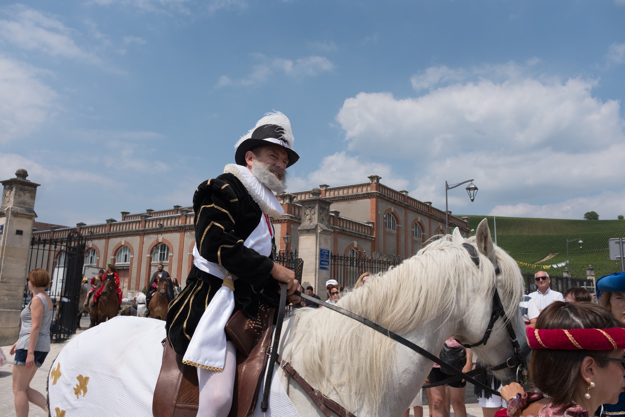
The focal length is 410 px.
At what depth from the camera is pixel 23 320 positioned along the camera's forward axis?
5.48 m

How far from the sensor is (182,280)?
29250mm

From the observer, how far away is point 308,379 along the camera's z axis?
2.12 meters

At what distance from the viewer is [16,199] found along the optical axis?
10406 mm

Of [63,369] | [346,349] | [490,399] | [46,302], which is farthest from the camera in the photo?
[46,302]

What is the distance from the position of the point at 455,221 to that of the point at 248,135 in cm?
4215

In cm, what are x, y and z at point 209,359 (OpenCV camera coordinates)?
(-51, 74, 204)

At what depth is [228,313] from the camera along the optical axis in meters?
2.18

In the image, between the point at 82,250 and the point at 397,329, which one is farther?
the point at 82,250

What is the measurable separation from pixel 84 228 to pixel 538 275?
123 feet

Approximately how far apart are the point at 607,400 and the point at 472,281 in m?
0.81

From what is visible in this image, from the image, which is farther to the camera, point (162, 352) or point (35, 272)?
point (35, 272)

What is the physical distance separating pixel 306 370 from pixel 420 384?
626mm

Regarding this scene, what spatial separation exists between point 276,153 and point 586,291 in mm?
4948

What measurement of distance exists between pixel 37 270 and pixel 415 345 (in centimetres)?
498

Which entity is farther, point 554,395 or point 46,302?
point 46,302

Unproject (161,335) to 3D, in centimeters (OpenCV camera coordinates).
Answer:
(-93, 78, 254)

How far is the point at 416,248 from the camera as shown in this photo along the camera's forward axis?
121 ft

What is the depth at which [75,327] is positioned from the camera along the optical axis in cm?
1186

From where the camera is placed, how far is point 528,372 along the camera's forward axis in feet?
6.15

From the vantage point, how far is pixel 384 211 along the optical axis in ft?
110

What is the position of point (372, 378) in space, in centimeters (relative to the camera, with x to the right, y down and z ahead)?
(30, 86, 208)

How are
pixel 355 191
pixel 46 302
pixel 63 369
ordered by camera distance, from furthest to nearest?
pixel 355 191 → pixel 46 302 → pixel 63 369
